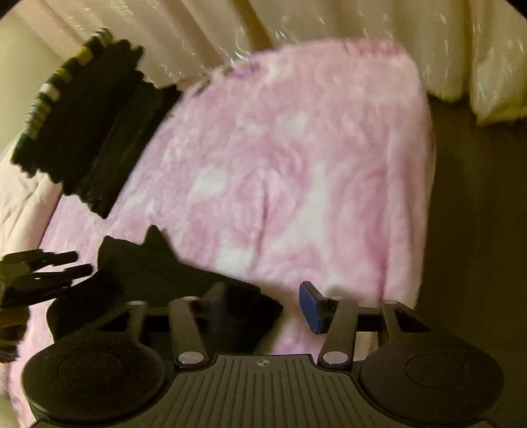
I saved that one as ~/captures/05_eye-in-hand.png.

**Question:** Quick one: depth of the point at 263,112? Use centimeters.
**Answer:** 30.7 centimetres

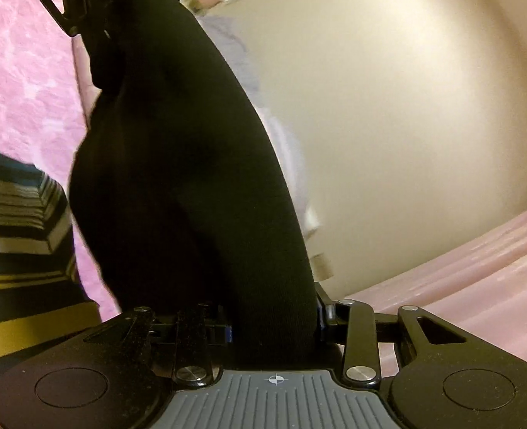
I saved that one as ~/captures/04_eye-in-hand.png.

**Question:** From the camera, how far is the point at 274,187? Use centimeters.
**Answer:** 10.5 centimetres

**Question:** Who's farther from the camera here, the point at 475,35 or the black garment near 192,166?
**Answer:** the point at 475,35

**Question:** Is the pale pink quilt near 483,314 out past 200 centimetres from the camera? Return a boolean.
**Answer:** false

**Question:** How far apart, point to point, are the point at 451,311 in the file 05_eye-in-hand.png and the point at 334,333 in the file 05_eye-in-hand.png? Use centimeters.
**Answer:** 65.1 centimetres

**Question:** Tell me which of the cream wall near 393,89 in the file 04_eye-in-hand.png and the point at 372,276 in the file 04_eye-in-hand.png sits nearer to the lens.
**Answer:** the cream wall near 393,89 in the file 04_eye-in-hand.png

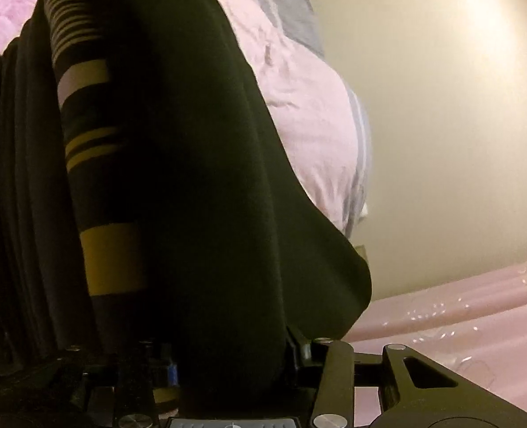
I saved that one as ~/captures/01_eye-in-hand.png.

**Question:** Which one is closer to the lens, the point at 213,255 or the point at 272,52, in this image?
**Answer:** the point at 213,255

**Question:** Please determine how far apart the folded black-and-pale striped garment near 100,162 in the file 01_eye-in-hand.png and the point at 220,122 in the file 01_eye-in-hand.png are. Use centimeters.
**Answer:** 4.6 centimetres

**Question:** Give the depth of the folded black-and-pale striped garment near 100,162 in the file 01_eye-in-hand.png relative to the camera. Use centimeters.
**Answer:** 10.8 centimetres

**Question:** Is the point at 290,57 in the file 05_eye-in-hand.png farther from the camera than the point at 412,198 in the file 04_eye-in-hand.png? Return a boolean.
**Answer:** false

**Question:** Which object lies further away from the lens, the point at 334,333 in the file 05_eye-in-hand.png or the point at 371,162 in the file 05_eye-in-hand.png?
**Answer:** the point at 371,162 in the file 05_eye-in-hand.png

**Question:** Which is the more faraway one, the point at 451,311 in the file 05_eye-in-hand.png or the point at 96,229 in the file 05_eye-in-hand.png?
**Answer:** the point at 451,311 in the file 05_eye-in-hand.png

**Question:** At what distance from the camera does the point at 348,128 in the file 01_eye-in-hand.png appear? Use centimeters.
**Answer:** 130.5 centimetres

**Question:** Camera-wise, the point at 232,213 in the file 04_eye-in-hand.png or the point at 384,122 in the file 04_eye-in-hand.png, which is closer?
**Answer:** the point at 232,213 in the file 04_eye-in-hand.png

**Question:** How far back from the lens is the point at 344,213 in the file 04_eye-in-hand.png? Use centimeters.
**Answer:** 170.3 centimetres

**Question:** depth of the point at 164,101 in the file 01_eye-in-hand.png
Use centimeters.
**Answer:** 10.0 centimetres

